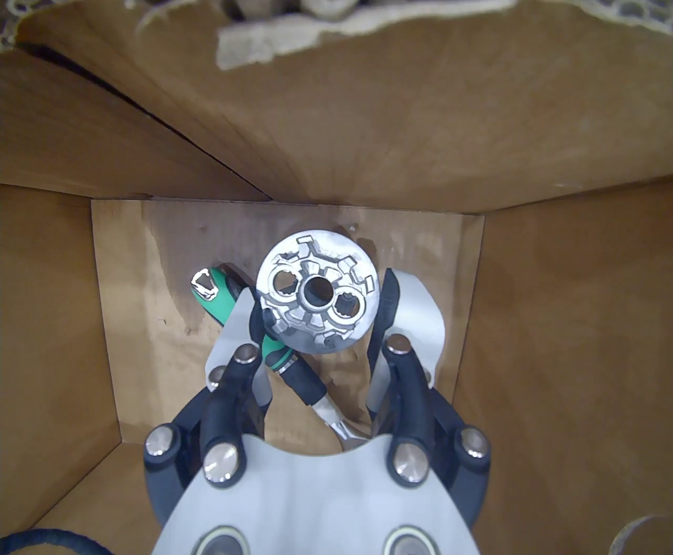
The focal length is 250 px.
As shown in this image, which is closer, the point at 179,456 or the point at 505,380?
the point at 179,456

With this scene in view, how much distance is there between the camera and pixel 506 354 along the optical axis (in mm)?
139

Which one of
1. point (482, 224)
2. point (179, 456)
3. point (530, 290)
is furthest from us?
point (482, 224)

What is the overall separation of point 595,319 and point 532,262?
4.2 cm

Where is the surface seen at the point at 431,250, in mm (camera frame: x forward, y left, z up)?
(169, -71, 17)

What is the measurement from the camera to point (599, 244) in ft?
0.288

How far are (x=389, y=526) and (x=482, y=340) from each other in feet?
0.479

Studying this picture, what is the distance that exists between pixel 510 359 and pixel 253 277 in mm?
167

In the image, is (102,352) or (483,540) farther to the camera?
(102,352)

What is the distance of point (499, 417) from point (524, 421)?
0.070ft

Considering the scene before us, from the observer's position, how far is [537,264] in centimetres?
12.0

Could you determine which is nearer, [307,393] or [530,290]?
[530,290]

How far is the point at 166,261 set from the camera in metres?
0.186

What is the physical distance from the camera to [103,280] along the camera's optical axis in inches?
7.61

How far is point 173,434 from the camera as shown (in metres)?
0.071

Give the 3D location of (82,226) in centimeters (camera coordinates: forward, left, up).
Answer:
(17.7, 17.7, 3.7)

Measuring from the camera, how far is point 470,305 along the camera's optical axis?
176 mm

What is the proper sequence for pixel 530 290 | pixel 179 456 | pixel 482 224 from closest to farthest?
1. pixel 179 456
2. pixel 530 290
3. pixel 482 224

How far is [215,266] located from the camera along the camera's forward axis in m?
0.184

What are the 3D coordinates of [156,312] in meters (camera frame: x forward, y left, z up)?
(0.195, 0.130, -0.028)

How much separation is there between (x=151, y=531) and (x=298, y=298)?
0.198 meters

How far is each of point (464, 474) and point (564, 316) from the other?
8.6 centimetres

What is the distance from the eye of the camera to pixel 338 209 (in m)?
0.168
